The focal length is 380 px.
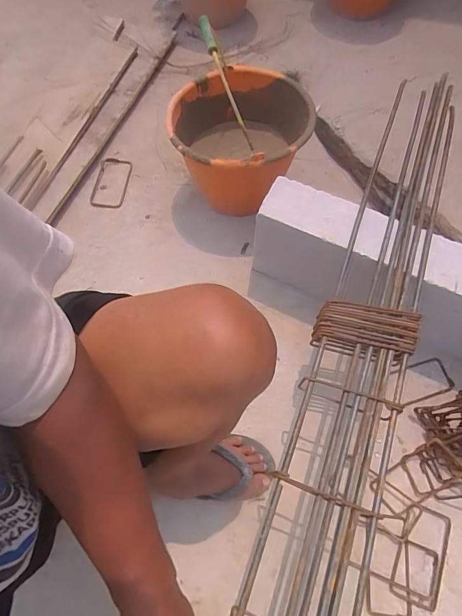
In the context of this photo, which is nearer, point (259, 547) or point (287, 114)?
point (259, 547)

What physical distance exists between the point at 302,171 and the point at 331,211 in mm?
402

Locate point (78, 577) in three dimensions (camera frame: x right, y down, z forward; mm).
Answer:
(-268, 472, 645)

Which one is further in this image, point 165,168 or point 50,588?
point 165,168

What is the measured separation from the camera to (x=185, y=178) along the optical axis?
3.585 ft

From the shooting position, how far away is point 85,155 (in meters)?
1.086

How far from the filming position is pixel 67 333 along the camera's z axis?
27.2cm

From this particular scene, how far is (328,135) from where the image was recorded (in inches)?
45.88

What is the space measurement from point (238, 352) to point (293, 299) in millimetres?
599

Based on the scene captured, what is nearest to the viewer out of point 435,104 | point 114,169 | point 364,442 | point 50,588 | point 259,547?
point 259,547

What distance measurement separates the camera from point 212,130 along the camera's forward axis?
3.353ft

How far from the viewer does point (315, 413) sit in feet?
2.565

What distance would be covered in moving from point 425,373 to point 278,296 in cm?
35.9

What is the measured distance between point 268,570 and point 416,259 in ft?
1.996

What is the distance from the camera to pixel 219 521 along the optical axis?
70.0 cm

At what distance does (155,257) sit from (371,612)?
2.806 feet

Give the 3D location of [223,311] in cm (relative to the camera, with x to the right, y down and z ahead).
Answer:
(-0.7, 0.3, 32.1)

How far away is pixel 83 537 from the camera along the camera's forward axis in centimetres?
30.1

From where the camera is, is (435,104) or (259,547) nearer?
(259,547)

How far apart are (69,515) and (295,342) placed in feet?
2.017

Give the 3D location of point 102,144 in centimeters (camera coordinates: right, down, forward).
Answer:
(-39.3, -49.9, 113.6)

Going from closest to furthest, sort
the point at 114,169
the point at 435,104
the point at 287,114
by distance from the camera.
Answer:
the point at 435,104, the point at 287,114, the point at 114,169

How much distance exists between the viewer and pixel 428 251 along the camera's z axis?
0.685 meters
